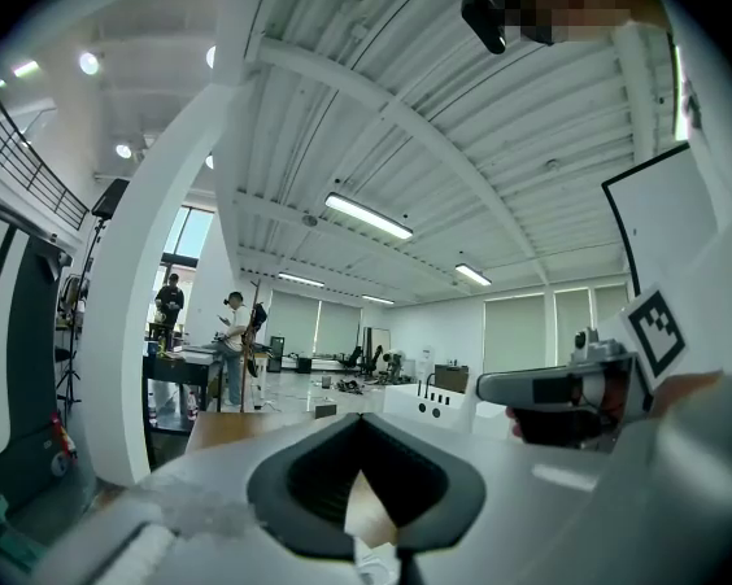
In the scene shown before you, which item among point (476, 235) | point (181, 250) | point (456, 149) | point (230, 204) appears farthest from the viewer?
point (181, 250)

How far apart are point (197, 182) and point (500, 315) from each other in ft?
29.192

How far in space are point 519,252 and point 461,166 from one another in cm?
225.4

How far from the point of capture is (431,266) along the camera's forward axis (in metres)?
3.974

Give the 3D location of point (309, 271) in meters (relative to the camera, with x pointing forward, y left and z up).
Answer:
(4.603, 1.350, 0.514)

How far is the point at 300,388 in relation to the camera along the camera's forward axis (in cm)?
365.6

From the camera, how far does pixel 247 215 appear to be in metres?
2.804

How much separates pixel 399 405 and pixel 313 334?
3882 millimetres

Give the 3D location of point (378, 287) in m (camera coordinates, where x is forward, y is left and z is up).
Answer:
(5.404, -0.342, 0.145)

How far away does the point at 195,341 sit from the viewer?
13.634 feet

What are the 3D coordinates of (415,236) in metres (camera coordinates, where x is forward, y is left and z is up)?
(3.052, -0.791, 0.889)

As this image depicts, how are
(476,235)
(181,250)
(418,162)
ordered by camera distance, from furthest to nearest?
1. (181,250)
2. (476,235)
3. (418,162)

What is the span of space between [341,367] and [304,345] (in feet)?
4.313

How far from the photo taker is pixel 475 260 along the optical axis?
345.2 cm

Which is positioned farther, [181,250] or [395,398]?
[181,250]

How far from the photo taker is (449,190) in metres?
2.054

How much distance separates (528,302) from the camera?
12.362ft

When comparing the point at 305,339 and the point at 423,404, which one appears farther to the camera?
the point at 305,339

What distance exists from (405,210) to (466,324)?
3.566 metres

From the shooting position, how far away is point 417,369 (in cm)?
534.8

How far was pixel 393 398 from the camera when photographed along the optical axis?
2.322m

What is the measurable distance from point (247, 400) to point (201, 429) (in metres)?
2.513
